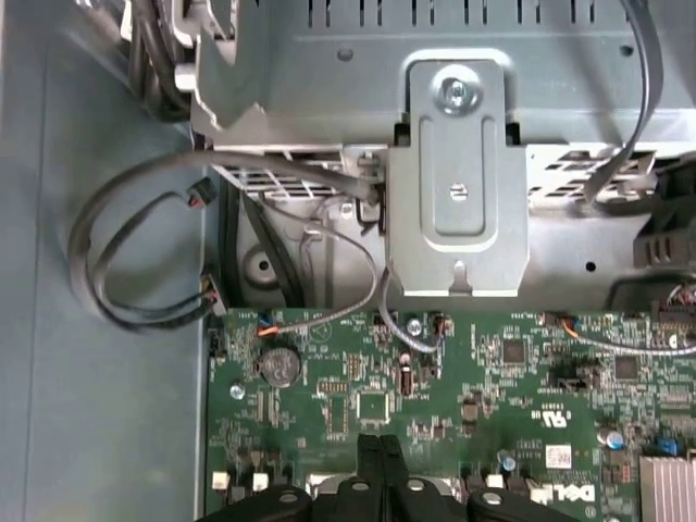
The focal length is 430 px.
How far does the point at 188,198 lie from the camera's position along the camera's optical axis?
190 mm

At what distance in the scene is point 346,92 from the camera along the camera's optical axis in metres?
0.154

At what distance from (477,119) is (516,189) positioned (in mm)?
28

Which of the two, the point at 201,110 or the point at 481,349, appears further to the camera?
the point at 481,349

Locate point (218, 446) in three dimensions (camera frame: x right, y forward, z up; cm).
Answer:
(-7.0, 23.0, -9.7)

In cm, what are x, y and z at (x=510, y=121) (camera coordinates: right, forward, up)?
(5.8, 15.3, 5.2)

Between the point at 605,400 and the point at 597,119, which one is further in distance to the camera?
the point at 605,400

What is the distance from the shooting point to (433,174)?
0.494ft

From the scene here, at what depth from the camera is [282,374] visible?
0.224 meters

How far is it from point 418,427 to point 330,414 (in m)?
0.047

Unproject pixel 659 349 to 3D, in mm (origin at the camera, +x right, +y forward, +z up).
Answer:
(162, 221, -43)

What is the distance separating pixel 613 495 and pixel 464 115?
0.207m

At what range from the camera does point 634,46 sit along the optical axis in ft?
0.492

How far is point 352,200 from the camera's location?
22.4 centimetres

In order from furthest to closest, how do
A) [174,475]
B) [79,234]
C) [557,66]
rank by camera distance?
[174,475]
[557,66]
[79,234]

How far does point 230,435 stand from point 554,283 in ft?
0.646

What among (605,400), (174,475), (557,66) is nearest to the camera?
(557,66)

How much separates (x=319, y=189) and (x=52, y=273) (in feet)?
0.439

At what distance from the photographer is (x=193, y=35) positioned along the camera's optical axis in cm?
9.6

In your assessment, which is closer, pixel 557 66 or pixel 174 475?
pixel 557 66

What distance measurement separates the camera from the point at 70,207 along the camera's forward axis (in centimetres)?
12.8

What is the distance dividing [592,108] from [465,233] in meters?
0.063

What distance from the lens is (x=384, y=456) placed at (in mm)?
125
